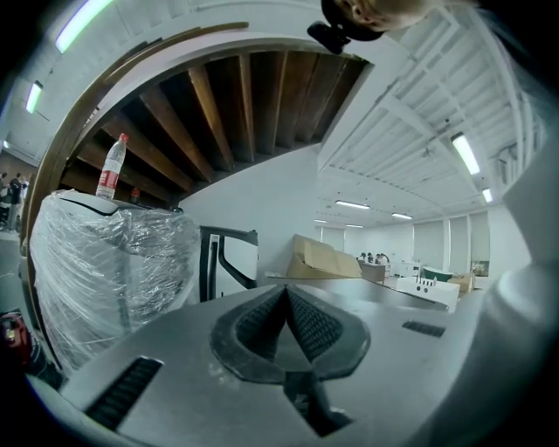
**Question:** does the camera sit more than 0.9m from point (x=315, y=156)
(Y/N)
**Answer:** Y.

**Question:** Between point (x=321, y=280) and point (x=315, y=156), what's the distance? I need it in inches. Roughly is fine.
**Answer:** Approximately 61in.

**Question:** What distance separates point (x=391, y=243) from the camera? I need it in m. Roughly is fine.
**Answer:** Roughly 4.07m from the viewpoint.

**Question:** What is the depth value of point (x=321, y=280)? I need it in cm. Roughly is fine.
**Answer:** Maybe 62cm.

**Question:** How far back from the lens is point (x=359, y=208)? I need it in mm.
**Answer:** Approximately 3787mm.

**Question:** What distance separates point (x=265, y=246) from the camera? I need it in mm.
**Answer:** Somewhere near 1442mm.

